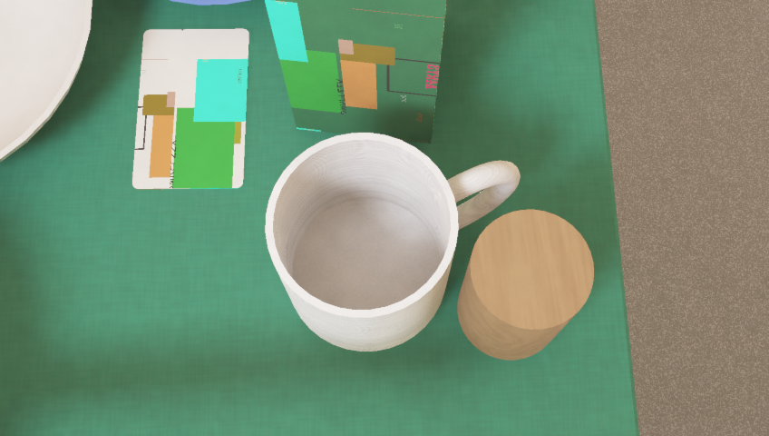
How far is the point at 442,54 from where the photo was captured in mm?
481

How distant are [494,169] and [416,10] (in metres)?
0.08

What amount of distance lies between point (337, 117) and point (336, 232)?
5.4 cm

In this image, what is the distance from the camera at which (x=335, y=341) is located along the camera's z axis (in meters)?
0.42

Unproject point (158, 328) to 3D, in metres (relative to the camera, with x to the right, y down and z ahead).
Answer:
(-0.105, 0.051, 0.440)

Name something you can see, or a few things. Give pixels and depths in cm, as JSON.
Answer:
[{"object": "cylinder", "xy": [523, 283], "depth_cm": 36.7}, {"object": "card", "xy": [191, 109], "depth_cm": 47.2}]

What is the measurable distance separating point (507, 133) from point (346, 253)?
100mm

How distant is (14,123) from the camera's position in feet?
1.51

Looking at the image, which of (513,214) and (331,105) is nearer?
(513,214)

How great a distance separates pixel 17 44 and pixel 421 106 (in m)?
0.21

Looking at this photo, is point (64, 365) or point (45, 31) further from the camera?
point (45, 31)

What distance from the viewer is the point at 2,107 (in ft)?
1.54

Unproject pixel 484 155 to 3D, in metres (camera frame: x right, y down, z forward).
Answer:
(0.049, -0.030, 0.464)

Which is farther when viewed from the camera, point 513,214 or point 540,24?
point 540,24

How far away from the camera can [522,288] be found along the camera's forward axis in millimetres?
366

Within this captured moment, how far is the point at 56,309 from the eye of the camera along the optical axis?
1.455ft

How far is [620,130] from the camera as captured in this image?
1.39 meters

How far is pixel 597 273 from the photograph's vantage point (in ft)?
1.47
